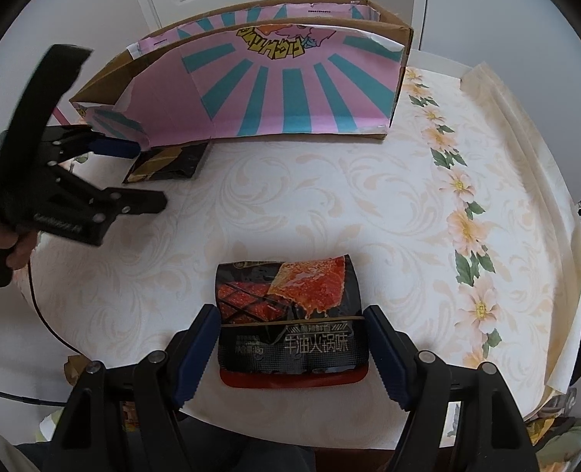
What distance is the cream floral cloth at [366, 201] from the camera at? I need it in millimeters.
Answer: 152 mm.
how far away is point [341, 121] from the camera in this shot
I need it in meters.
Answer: 0.166 m.
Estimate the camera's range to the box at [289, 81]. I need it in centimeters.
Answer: 14.0 cm.
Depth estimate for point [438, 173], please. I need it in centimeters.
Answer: 15.8 cm.
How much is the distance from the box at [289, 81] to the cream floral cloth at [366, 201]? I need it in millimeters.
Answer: 100 mm.
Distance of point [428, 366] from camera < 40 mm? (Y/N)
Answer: N.
